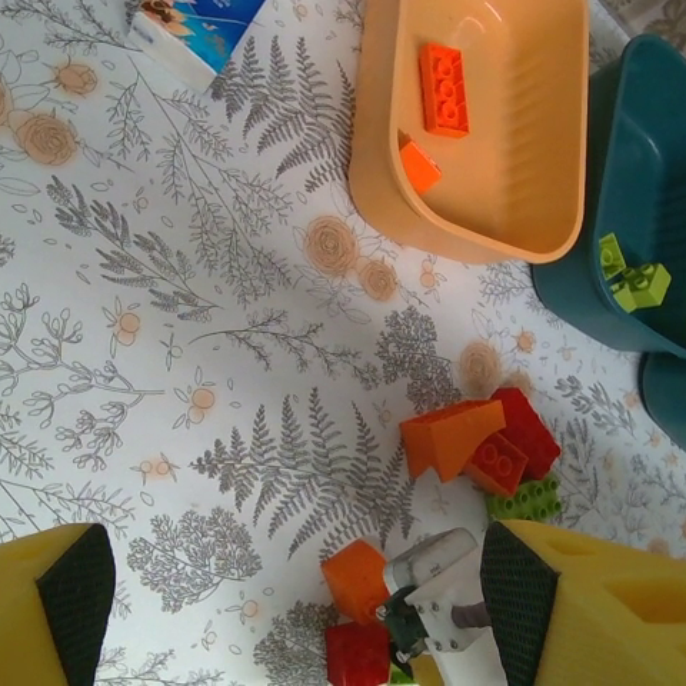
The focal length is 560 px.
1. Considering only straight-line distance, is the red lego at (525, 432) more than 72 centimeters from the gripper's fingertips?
no
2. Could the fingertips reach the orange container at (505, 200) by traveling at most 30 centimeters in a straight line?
no
